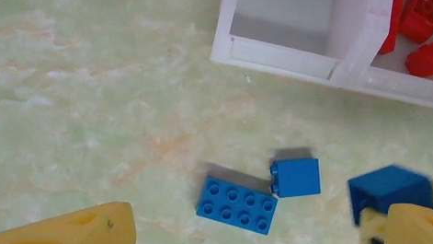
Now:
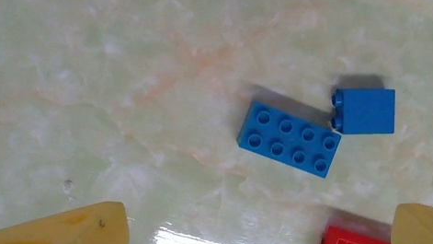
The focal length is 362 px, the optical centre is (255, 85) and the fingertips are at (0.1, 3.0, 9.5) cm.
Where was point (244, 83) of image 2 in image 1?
[200, 162]
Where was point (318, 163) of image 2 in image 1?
[260, 223]
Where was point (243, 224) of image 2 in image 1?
out of view
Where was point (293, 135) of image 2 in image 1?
[238, 202]
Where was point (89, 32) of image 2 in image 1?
[74, 132]
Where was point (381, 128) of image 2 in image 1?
[310, 190]
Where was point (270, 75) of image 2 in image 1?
[220, 154]
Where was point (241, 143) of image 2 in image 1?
[197, 211]
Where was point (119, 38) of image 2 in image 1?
[98, 134]
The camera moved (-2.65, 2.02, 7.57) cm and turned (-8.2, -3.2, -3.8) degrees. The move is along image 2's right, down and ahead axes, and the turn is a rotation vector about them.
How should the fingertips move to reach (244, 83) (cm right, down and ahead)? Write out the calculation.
Match in image 1: (200, 162)
Lens distortion: small
With the camera's turn undone = (200, 162) rotated by (8.2, 3.2, 3.8) degrees = (218, 106)
Parallax in x = 218 - 244 = -26 px
Pixels from centre = 218 - 255 = -37 px
Depth = (focal length · move right - pixels from centre · move ahead) / parallax = (362 · (-2.65) - (-37) · 7.57) / (-26) = (-959.3 - (-280.09)) / (-26) = -679.21 / (-26) = 26.1 cm
Right of the camera = (x - centre x) · depth / focal length = (244 - 255) · 26.1 / 362 = -0.8 cm
Down from the camera = (y - centre y) · depth / focal length = (83 - 85) · 26.1 / 362 = -0.1 cm
Offset = (right, down, depth) - fingertips = (-0.8, -0.1, 26.1) - (0.1, 3.0, 9.5) = (-0.9, -3.1, 16.6) cm
Between the fingers? no
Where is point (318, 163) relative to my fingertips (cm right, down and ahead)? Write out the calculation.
Match in image 1: (260, 223)
Lens distortion: small
With the camera's turn undone = (260, 223) rotated by (8.2, 3.2, 3.8) degrees = (273, 167)
Parallax in x = 273 - 318 = -45 px
Pixels from centre = 273 - 255 = 18 px
Depth = (focal length · move right - pixels from centre · move ahead) / parallax = (362 · (-2.65) - 18 · 7.57) / (-45) = (-959.3 - 136.26) / (-45) = -1095.56 / (-45) = 24.3 cm
Right of the camera = (x - centre x) · depth / focal length = (318 - 255) · 24.3 / 362 = 4.2 cm
Down from the camera = (y - centre y) · depth / focal length = (163 - 85) · 24.3 / 362 = 5.2 cm
Offset = (right, down, depth) - fingertips = (4.2, 5.2, 24.3) - (0.1, 3.0, 9.5) = (4.1, 2.2, 14.8) cm
Between the fingers? no
